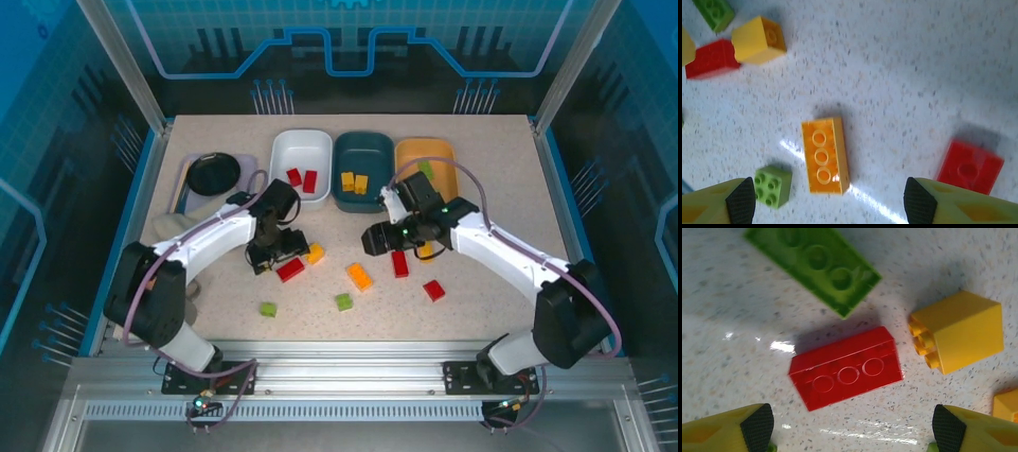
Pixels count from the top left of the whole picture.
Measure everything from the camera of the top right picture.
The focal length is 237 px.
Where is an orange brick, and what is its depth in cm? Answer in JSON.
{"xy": [825, 156], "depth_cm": 20.1}
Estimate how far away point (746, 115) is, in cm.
26.4
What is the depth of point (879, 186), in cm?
20.4
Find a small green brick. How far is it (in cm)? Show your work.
Position in the image: (772, 185)
Opposite edges: (766, 204), (777, 166)
Apparent span = sqrt((777 - 766)**2 + (204 - 166)**2) = 40 px
Real span ~ 3.8 cm
Distance from the camera = focal length * real span / apparent span = 237 * 3.8 / 40 = 22.5 cm
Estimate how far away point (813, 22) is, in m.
0.228
